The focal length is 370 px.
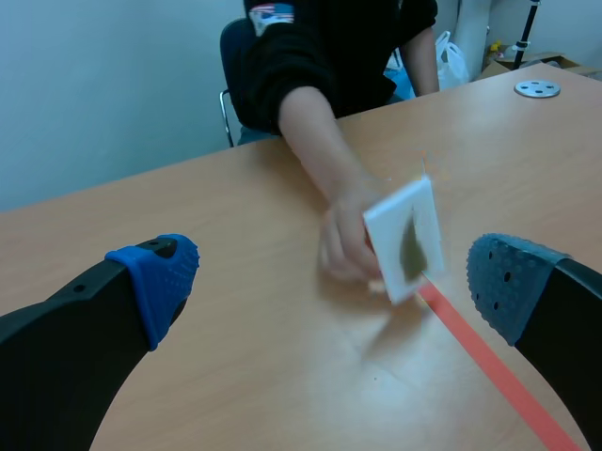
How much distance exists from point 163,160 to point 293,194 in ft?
2.051

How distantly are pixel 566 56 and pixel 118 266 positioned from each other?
2.763m

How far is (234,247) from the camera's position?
442 millimetres

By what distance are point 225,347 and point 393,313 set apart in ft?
0.532

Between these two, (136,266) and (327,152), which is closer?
(136,266)

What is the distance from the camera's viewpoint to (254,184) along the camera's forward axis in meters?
0.536

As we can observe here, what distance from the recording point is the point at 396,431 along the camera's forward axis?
0.909 feet

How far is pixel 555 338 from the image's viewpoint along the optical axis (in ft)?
0.259

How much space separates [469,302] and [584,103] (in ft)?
1.692

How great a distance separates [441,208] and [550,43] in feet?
7.608

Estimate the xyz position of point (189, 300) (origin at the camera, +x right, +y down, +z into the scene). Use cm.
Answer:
(-12.0, 7.1, 38.7)

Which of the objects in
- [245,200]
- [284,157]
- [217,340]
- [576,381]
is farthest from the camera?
[284,157]

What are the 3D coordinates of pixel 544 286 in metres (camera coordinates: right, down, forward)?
(0.052, 0.012, 0.079)

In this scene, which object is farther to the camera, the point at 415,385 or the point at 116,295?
the point at 415,385

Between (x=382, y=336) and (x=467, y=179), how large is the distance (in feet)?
0.919

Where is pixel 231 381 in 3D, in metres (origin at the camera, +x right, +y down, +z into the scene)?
(-0.063, 0.129, 0.318)

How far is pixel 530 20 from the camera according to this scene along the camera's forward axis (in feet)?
4.714

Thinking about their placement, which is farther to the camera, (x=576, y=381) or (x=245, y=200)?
(x=245, y=200)

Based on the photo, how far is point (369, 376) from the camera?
311 mm

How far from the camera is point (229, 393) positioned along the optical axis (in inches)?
12.23

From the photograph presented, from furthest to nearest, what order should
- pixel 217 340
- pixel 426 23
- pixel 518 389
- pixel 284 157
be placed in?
pixel 426 23
pixel 284 157
pixel 217 340
pixel 518 389

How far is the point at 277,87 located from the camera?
1.681ft

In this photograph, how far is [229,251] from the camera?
43.7 centimetres
